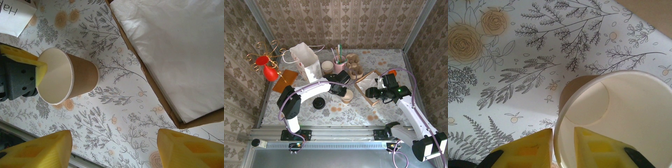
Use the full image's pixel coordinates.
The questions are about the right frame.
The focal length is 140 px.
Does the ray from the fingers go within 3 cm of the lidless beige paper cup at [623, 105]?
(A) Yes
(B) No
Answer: (B)
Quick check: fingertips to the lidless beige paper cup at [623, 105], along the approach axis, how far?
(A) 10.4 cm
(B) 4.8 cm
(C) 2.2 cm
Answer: (B)
